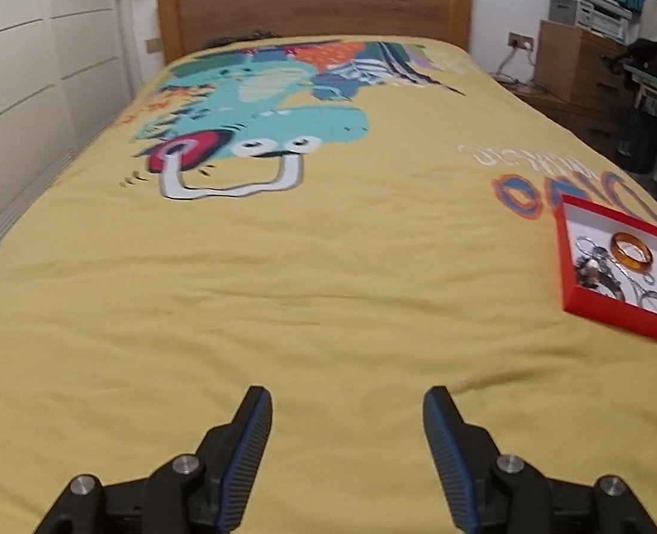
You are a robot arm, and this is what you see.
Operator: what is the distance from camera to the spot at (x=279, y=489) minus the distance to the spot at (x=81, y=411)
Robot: -4.3 cm
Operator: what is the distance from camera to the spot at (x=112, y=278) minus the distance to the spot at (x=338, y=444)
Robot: 15.1 cm
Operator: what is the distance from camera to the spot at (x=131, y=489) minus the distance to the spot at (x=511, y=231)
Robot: -35.4 cm
